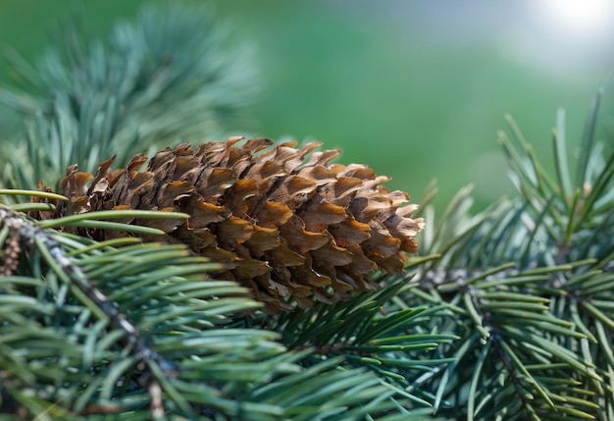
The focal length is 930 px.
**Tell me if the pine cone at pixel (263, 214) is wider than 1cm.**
Yes.

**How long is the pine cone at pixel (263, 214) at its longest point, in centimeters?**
Roughly 8.5cm at its longest.

